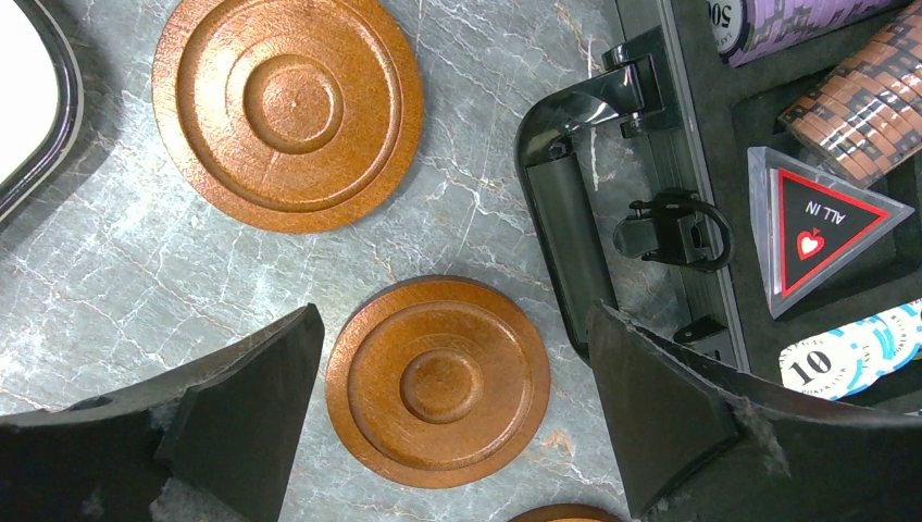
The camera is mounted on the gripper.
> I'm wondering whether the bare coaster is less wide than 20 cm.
Yes.
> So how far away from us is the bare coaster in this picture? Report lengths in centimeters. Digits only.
23
